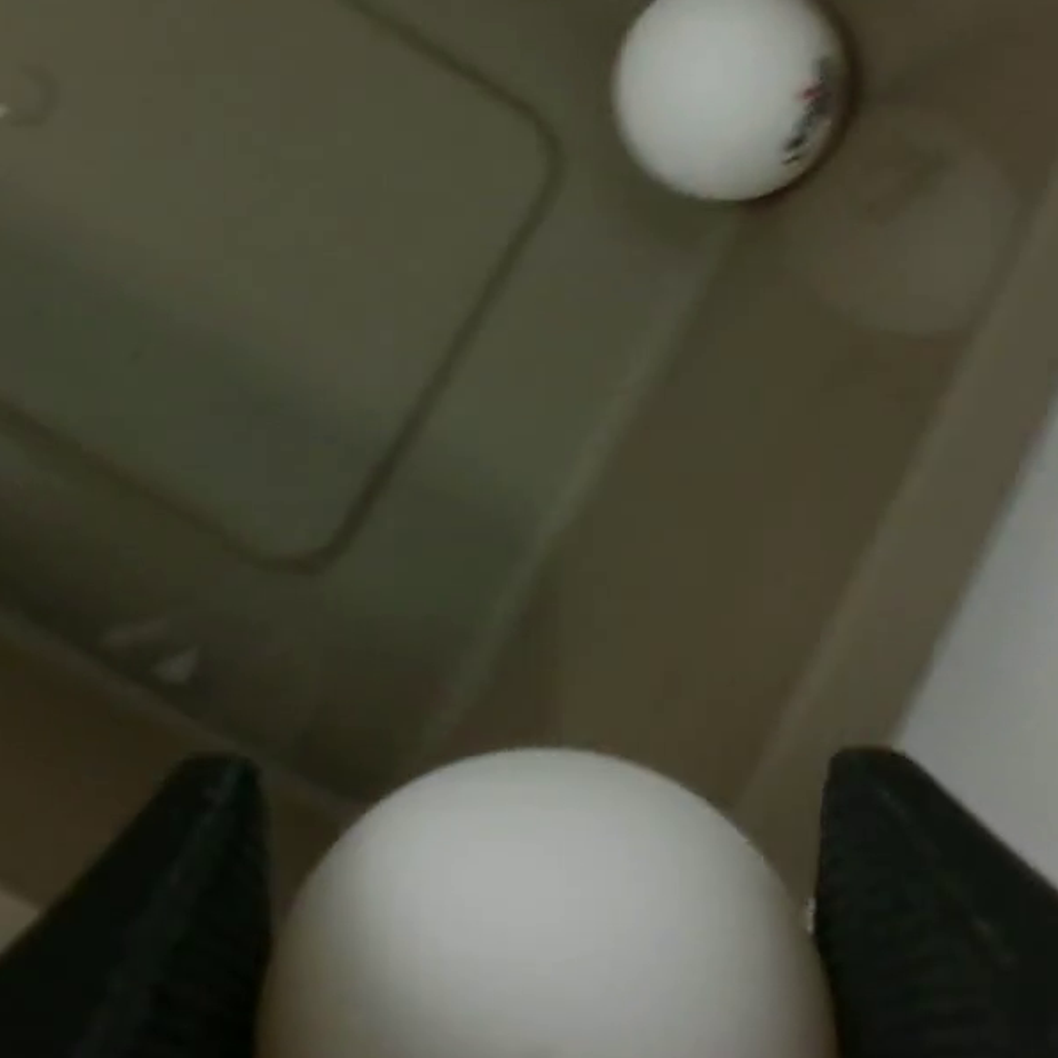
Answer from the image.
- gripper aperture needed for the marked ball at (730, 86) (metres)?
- 0.040 metres
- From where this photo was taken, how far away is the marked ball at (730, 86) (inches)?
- 10.5 inches
